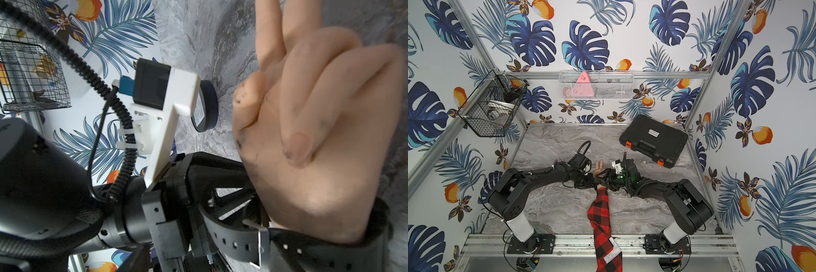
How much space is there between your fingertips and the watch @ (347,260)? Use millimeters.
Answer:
64
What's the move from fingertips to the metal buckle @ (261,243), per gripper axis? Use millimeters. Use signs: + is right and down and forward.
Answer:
(28, -3, 3)
